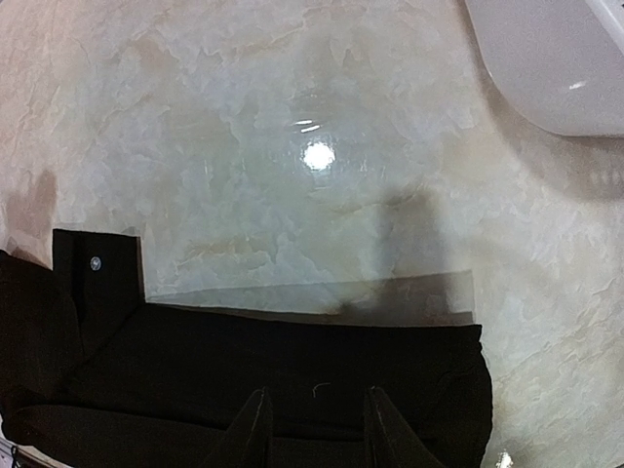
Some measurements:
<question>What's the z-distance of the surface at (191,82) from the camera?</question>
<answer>220 millimetres.</answer>
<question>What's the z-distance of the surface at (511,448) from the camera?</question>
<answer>225 millimetres.</answer>
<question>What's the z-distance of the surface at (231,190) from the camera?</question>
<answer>226 millimetres.</answer>
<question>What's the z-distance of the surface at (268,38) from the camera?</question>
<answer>209 millimetres.</answer>
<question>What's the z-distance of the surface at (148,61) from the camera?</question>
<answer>222 millimetres.</answer>
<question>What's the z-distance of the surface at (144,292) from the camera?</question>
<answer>247 millimetres.</answer>
